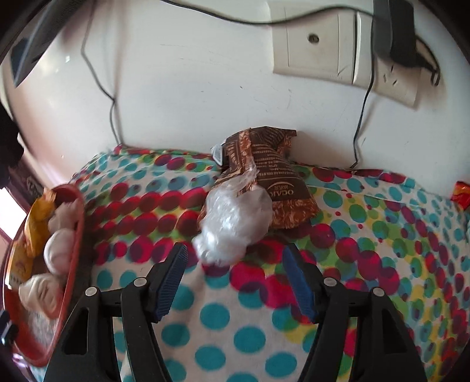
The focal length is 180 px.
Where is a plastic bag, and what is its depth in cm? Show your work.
Pixel: (235, 222)
Edge pixels: (211, 190), (252, 243)
Span in pixels = sqrt((252 - 211)**2 + (243 - 190)**2) = 67 px
Actual span ~ 4.7 cm
Depth = focal length * actual span / span in pixels = 180 * 4.7 / 67 = 12.6 cm
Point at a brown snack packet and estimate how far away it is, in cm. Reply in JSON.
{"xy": [268, 145], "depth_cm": 16.2}
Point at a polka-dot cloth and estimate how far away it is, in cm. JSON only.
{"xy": [235, 324], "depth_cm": 11.9}
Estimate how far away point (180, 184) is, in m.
0.23
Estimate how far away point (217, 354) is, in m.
0.10
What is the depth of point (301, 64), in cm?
13.0
